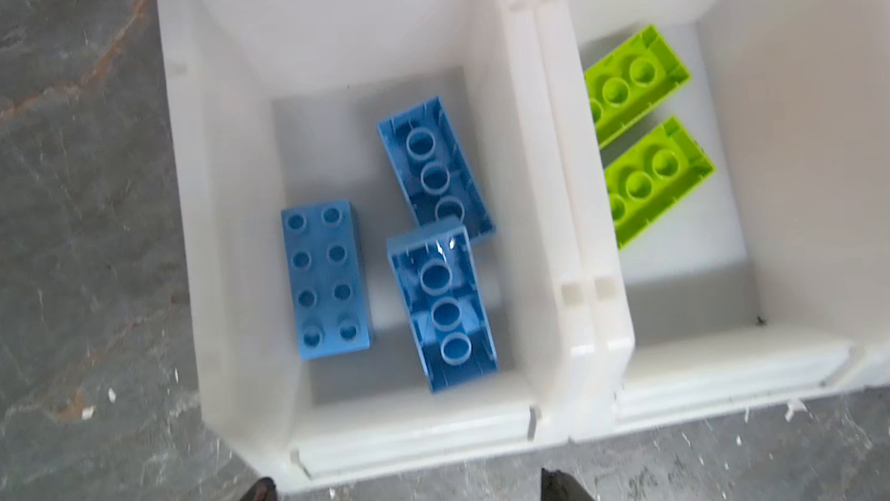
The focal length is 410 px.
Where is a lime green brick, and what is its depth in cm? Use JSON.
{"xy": [640, 74], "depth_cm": 19.7}
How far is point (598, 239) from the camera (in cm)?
12.4
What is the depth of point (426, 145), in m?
0.19
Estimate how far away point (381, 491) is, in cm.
19.6
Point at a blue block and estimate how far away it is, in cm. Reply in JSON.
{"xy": [425, 152], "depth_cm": 18.9}
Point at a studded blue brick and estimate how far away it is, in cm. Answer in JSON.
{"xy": [433, 267], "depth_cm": 16.2}
